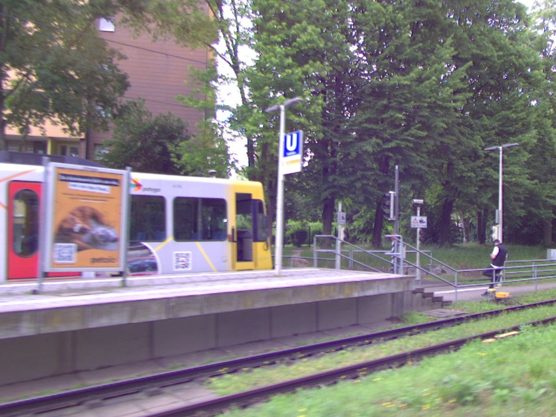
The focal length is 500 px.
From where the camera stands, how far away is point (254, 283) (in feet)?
31.2

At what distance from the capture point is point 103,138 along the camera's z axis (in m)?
29.4

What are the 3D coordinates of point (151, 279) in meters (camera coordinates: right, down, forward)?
(-2.66, 1.46, 10.93)

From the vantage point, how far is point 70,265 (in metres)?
9.30

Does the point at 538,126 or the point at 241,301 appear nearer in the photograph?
the point at 241,301

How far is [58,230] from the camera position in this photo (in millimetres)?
9269

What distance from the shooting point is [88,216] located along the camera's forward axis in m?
9.56

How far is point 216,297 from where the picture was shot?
27.8 ft

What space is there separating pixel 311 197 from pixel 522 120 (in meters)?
12.6

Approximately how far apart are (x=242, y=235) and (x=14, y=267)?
628 cm

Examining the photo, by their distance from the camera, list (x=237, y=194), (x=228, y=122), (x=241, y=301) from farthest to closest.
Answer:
(x=228, y=122) > (x=237, y=194) > (x=241, y=301)

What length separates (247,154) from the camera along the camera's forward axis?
2392 centimetres

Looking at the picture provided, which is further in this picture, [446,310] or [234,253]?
[234,253]

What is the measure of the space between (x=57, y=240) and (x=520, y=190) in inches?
1063

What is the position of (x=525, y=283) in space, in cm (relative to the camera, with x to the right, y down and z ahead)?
(951, 275, 1823)

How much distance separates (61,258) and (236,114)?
1223cm

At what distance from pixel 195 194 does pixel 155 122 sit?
18368mm

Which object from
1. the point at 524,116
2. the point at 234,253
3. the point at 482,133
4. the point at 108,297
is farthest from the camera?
the point at 524,116

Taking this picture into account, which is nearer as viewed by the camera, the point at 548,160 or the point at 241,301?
the point at 241,301

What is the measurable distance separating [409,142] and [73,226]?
1782 centimetres

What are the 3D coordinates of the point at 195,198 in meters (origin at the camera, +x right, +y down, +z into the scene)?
(-2.52, -0.30, 15.86)

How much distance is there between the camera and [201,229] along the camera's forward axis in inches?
626

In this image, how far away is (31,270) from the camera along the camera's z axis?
1131cm
